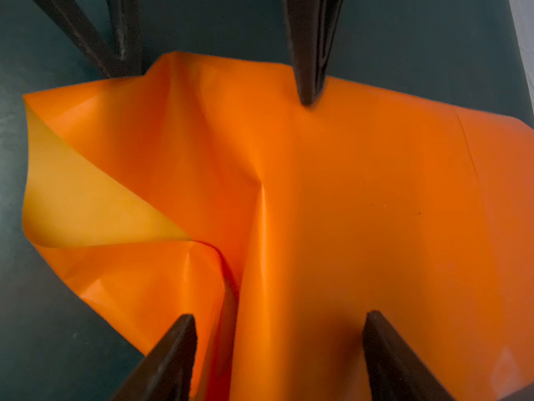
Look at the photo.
the wrapping paper at [169, 244] left-right offset = 53 mm to the left.
gripper advance to level with the wrapping paper at [169, 244] = 48 mm.
